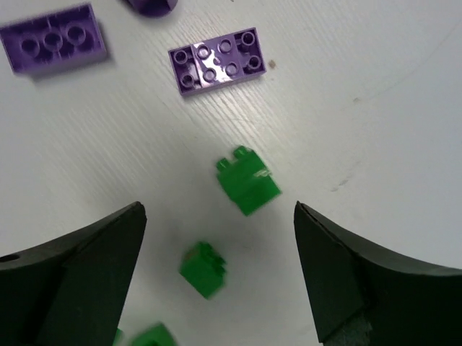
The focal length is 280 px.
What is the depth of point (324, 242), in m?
0.104
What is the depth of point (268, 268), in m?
0.243
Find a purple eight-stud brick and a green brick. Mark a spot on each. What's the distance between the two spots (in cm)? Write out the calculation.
Purple eight-stud brick: pixel (216, 61), depth ≈ 19.6 cm
Green brick: pixel (247, 180), depth ≈ 18.6 cm
Gap across the image ≈ 8.5 cm
Depth gap = 19.6 - 18.6 = 1.0 cm
Total distance = √(gap across the image² + depth gap²) = √(8.5² + 1.0²) = 8.6 cm
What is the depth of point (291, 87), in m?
0.221
